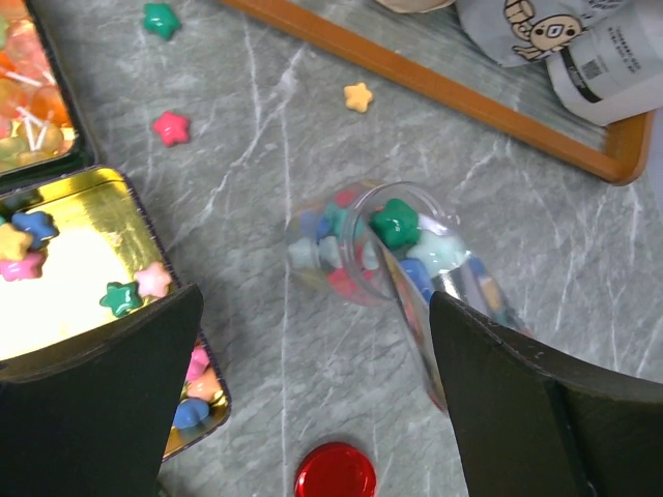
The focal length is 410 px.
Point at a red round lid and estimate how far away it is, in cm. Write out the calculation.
Position in the image: (335, 470)
Opposite edges: (298, 469), (373, 469)
Size in pixels = 373 - 298 = 75 px
Actual size: about 6.0 cm
Distance = focal length * actual size / size in pixels = 410 * 6.0 / 75 = 32.8 cm
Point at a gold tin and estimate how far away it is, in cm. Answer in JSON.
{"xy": [107, 242], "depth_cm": 26.5}
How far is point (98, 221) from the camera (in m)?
0.264
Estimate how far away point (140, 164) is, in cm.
28.0
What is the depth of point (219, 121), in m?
0.298
